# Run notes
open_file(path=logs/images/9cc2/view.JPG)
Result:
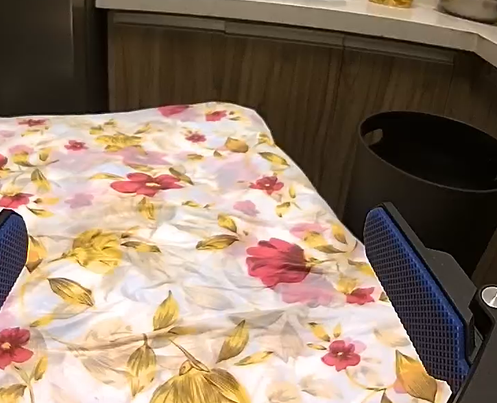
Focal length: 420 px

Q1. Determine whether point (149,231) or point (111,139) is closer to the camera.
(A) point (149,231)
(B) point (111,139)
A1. A

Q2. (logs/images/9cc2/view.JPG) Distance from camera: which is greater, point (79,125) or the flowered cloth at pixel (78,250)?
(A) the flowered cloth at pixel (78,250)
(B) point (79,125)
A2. B

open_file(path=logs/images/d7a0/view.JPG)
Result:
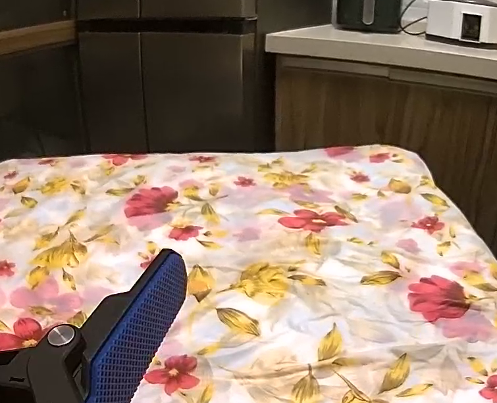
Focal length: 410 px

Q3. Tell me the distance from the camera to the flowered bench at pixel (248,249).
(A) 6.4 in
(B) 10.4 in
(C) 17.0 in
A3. C

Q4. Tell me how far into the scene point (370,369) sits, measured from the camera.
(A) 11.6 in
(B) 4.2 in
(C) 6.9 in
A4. A

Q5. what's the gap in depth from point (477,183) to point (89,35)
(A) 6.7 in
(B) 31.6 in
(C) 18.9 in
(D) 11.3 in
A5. D

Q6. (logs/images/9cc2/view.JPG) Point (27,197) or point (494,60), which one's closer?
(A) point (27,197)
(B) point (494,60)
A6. A

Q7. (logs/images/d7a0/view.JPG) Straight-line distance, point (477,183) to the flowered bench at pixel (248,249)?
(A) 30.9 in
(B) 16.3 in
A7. A

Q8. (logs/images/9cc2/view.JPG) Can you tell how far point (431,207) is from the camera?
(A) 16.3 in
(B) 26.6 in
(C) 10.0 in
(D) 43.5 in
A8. A

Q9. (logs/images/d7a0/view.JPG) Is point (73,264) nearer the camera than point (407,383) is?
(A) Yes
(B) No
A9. B

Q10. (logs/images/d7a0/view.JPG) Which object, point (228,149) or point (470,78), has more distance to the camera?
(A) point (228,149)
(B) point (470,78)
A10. A

